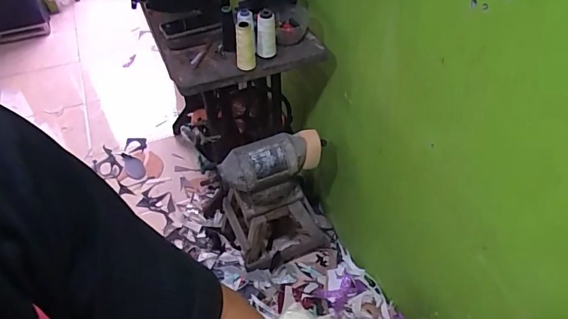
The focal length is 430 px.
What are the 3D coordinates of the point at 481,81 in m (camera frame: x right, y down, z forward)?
(0.315, -0.124, 0.687)

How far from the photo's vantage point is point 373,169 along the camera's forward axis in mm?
1156

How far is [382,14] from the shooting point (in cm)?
97.9

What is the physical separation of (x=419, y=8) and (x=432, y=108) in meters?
0.192

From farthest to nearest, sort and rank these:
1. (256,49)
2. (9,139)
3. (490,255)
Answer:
(256,49), (490,255), (9,139)

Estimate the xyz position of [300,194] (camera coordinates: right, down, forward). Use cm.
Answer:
(4.8, 10.3, 128.1)

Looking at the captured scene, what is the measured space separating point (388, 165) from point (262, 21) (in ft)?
1.526

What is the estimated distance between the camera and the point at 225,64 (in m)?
1.079

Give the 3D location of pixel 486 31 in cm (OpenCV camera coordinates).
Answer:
(30.1, -19.1, 64.3)

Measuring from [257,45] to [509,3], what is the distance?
2.005 ft

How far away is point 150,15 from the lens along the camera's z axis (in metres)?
1.226

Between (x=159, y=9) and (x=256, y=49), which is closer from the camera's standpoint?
(x=256, y=49)

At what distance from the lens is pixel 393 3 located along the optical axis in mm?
928

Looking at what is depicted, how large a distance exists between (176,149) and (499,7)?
1.481 meters

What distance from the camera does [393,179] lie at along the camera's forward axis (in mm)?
1088

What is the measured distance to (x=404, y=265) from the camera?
46.39 inches

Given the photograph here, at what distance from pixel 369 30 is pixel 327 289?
79.1 centimetres

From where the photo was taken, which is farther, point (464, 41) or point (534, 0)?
point (464, 41)

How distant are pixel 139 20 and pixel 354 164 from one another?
6.493ft

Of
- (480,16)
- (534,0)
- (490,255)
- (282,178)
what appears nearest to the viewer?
(534,0)

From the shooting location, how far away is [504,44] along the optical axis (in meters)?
0.620

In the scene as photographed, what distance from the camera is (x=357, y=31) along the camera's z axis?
1.111m

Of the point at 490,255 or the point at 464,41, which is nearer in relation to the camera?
the point at 464,41
